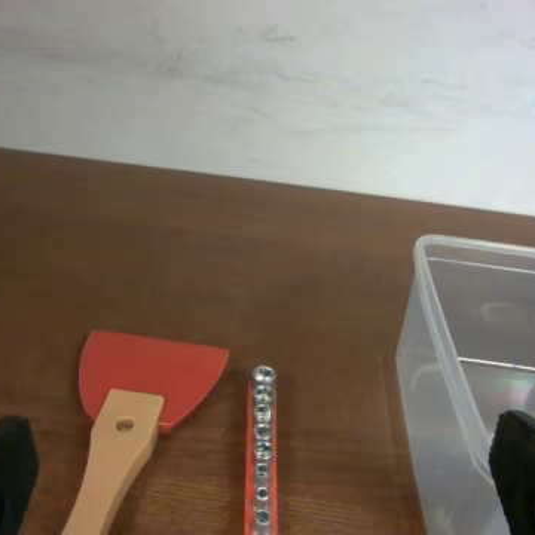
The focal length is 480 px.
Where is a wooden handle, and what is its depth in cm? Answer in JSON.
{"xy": [125, 424], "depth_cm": 27.5}
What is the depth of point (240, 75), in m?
0.558
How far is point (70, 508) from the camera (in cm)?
24.5
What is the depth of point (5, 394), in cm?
30.0
